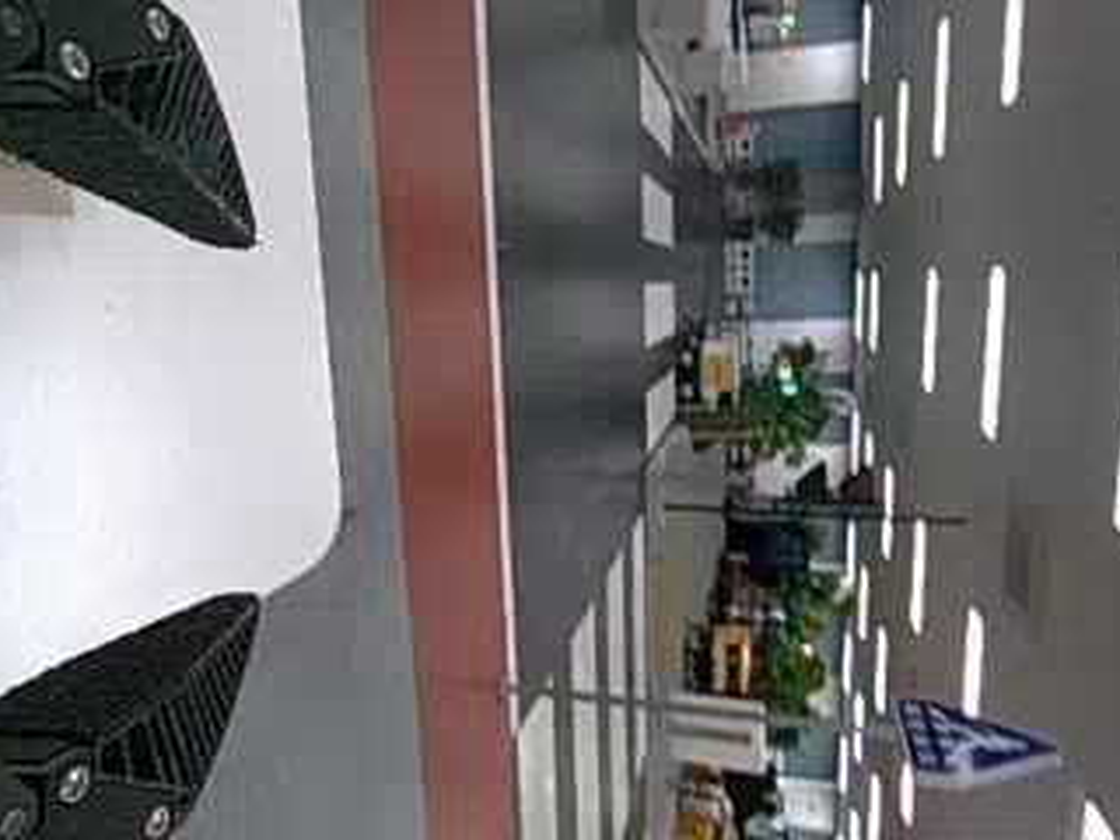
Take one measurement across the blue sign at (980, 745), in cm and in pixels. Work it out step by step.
Physical size ≈ 48.1 cm
Opposite edges: (904, 745), (1051, 745)
Size in pixels = 1051 - 904 = 147 px
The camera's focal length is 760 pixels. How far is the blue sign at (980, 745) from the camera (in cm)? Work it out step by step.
Distance from the camera = focal length × physical size / size in pixels = 760 × 48.1 / 147 = 248.7 cm
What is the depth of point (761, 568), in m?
13.55
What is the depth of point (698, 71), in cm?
785.0
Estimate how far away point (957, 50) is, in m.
6.99
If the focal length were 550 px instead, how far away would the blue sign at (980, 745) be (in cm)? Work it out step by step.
Distance from the camera = focal length × physical size / size in pixels = 550 × 48.1 / 147 = 180.0 cm
